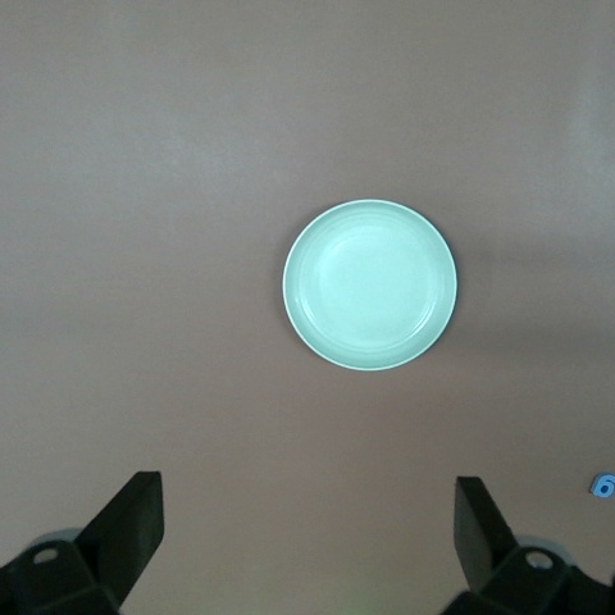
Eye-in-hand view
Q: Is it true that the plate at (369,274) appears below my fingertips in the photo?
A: no
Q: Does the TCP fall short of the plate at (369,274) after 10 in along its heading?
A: yes
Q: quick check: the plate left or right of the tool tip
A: right
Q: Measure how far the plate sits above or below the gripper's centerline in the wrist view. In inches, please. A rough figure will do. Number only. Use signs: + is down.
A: -3
